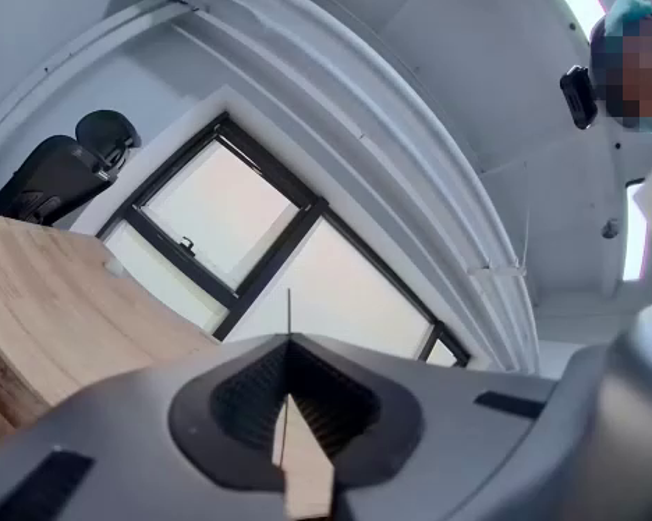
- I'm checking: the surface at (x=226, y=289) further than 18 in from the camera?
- yes
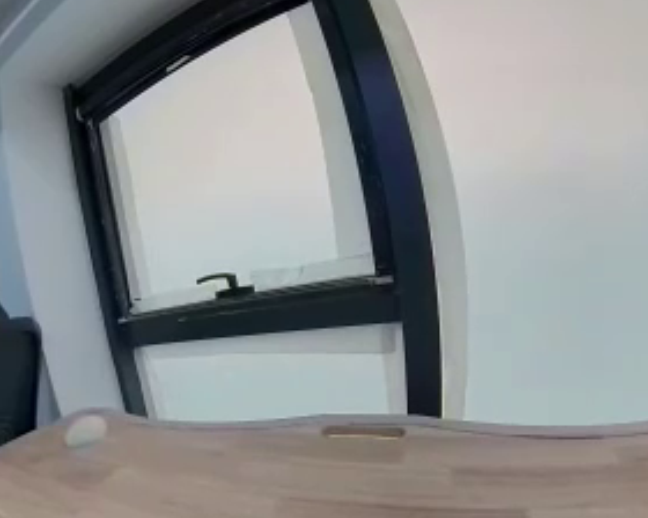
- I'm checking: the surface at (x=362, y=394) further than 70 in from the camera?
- no
